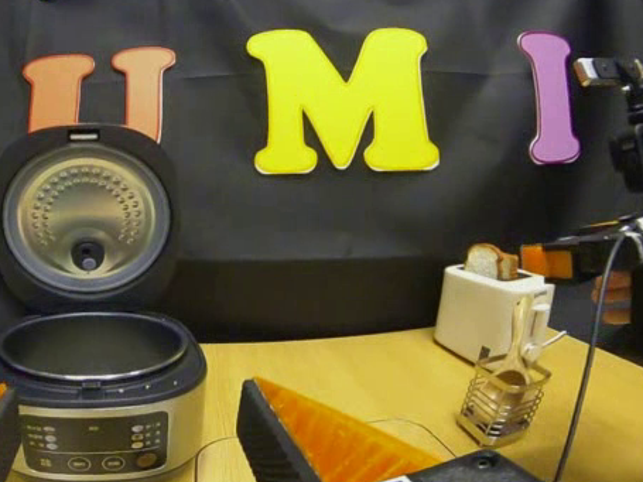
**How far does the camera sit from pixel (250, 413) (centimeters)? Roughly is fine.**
14 cm

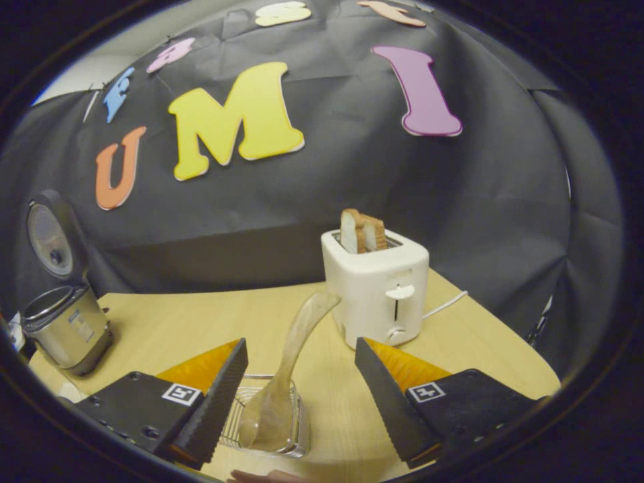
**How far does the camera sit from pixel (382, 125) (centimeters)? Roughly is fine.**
43 cm

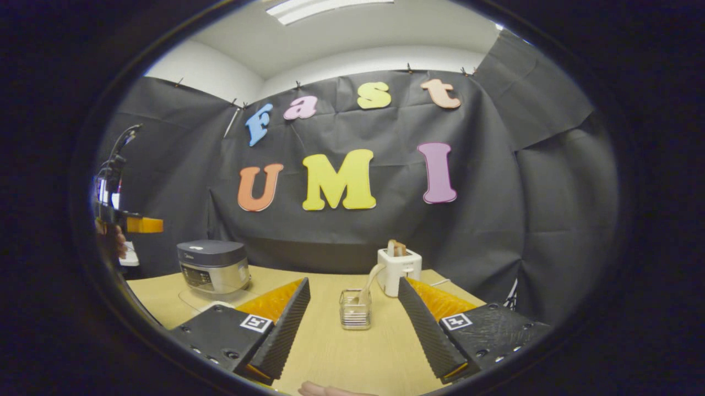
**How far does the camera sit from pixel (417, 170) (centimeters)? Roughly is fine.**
78 cm

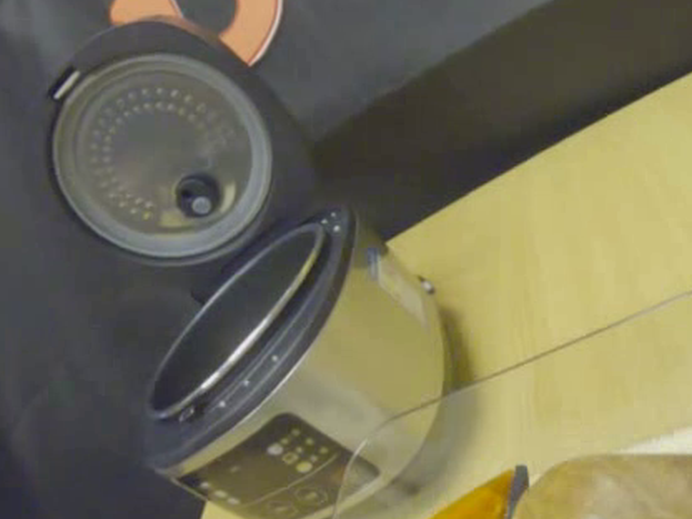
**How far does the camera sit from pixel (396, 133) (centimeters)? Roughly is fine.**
71 cm

